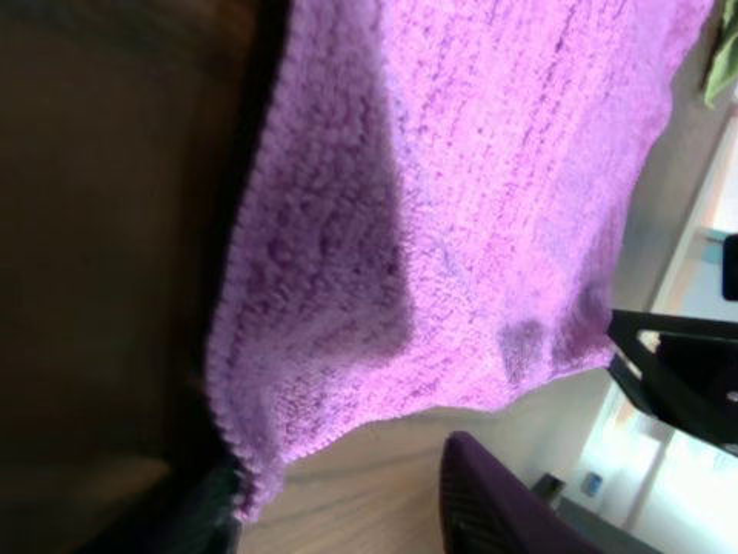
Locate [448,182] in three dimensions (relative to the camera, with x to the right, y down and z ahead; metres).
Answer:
(0.019, -0.024, 0.126)

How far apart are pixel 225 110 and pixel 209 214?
1.5cm

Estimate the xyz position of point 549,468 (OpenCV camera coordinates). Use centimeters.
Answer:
(19.7, 21.0, 55.9)

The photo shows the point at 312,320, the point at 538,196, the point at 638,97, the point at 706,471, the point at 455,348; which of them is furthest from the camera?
the point at 706,471

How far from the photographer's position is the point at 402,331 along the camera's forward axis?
10.4 cm

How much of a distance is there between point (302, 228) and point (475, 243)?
8.9 centimetres

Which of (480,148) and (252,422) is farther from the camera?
(480,148)

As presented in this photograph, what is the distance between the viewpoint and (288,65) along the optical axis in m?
0.065

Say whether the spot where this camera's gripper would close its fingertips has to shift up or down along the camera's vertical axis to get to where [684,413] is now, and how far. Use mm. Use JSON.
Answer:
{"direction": "down", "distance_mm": 38}

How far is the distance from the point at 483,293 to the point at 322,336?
0.092 meters

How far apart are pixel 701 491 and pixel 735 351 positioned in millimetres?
3784

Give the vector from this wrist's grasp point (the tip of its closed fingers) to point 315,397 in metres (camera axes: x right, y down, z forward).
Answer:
(-0.004, -0.008, 0.010)

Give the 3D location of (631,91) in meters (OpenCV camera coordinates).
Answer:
(0.123, -0.088, 0.243)

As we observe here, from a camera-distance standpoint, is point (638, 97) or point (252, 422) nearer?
point (252, 422)

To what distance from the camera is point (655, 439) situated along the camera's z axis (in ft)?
11.394

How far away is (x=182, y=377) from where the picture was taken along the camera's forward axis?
0.079 metres

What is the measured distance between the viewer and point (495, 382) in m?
0.169

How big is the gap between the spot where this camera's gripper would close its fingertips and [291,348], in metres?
0.023

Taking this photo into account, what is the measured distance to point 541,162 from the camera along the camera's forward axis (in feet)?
0.557

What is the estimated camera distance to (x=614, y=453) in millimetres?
3558

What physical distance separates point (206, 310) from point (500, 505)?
5.1 centimetres

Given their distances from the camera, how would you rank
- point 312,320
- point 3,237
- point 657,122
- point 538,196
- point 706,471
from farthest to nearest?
point 706,471, point 657,122, point 538,196, point 312,320, point 3,237

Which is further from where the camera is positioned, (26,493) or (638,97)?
(638,97)

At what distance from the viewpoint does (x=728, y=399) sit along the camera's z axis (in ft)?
0.872

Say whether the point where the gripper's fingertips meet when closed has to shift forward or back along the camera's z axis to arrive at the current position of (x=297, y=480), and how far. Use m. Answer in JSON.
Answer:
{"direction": "forward", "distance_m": 0.027}

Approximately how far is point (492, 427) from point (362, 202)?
0.765 feet

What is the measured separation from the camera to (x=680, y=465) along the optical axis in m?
3.361
